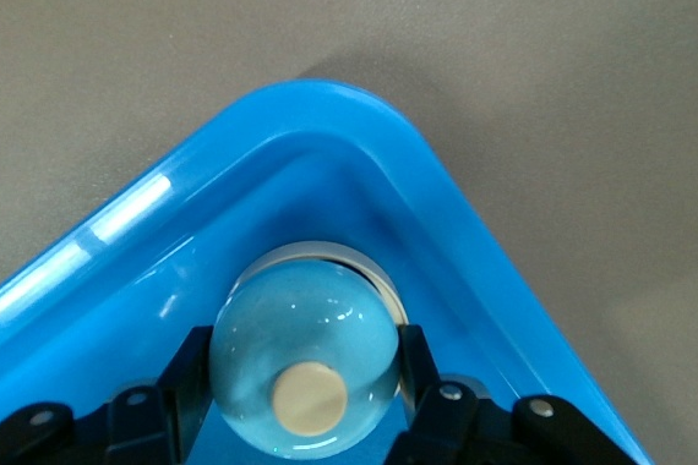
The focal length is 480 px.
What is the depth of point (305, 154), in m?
0.151
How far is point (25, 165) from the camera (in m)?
0.157
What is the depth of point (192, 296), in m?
0.162
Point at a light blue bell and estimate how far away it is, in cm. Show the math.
Pixel: (298, 349)
Edges: (210, 359), (397, 359)
Size in the image = 397 - 210 = 187 px
Actual size ≈ 5.1 cm
Distance = focal length * actual size / size in the image = 480 * 5.1 / 187 = 13.1 cm
